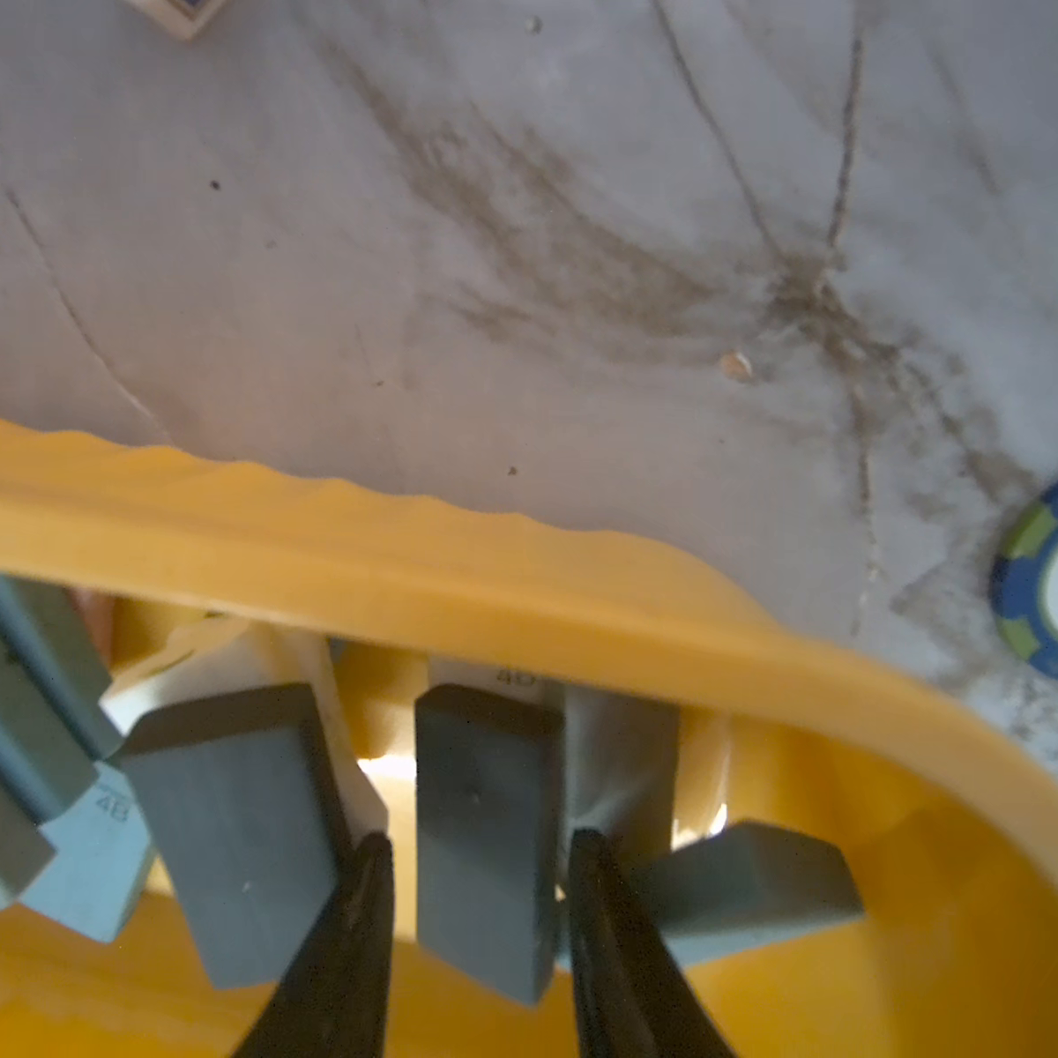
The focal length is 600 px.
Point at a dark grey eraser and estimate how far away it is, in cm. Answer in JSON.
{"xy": [487, 740], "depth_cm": 8.8}
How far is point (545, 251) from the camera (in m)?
0.098
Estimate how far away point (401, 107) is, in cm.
9.4
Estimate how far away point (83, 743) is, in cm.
10.3
